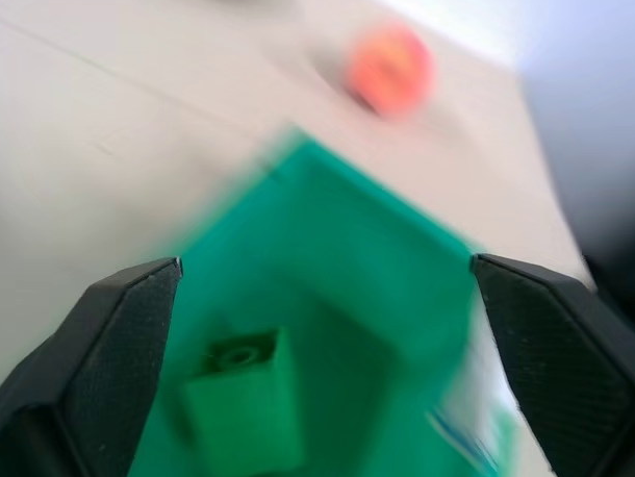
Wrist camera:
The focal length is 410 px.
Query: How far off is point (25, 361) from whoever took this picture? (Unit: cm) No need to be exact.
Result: about 6 cm
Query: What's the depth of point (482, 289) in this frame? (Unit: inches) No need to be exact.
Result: about 4 in
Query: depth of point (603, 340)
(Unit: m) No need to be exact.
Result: about 0.06 m
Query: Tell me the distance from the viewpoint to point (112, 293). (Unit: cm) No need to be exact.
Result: about 7 cm
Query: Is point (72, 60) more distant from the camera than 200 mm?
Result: yes
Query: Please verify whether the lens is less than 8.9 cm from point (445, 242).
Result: no
